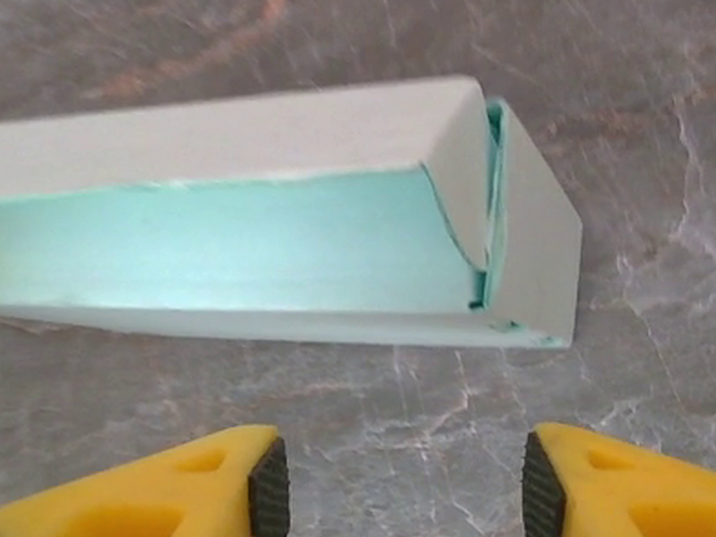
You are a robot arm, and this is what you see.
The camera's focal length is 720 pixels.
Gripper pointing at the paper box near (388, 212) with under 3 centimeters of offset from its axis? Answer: yes
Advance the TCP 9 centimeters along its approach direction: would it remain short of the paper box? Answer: no
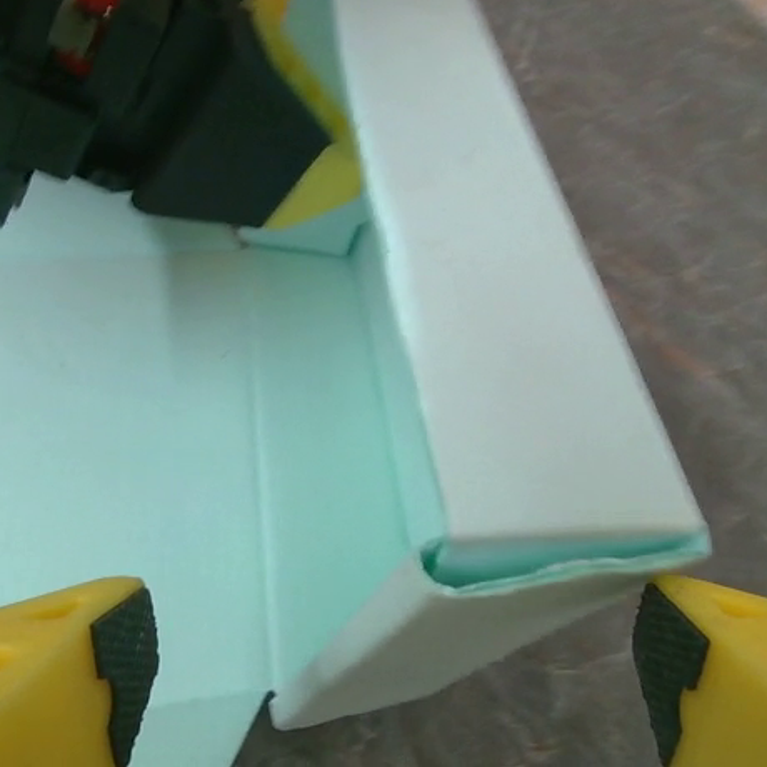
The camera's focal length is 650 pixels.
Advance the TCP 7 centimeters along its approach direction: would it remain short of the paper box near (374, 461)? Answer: yes
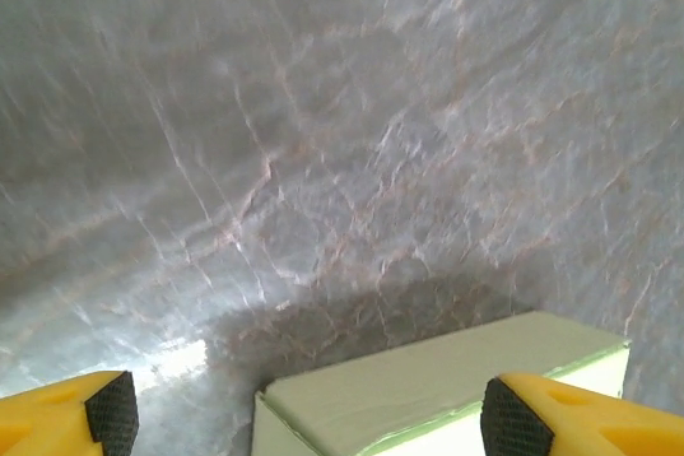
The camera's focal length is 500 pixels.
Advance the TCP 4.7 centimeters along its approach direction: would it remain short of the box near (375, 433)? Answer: no
